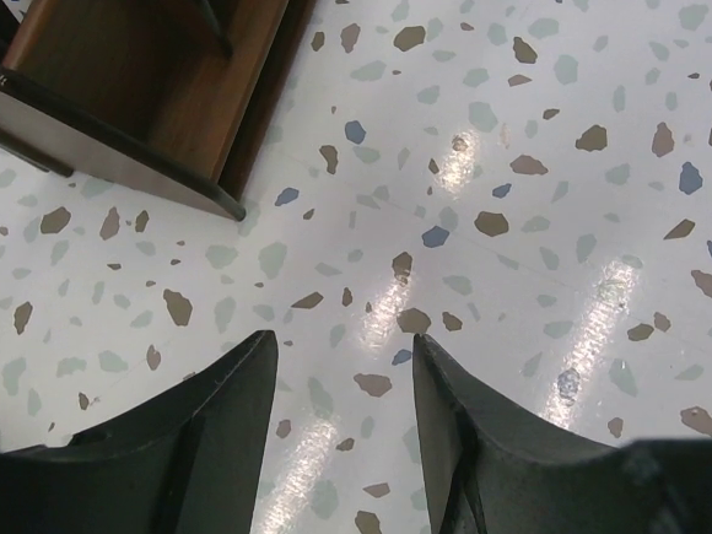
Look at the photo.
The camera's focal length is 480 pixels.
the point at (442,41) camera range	29.5 centimetres
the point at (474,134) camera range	28.1 centimetres
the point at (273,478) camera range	26.1 centimetres
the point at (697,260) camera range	25.2 centimetres
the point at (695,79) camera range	27.0 centimetres
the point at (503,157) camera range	27.6 centimetres
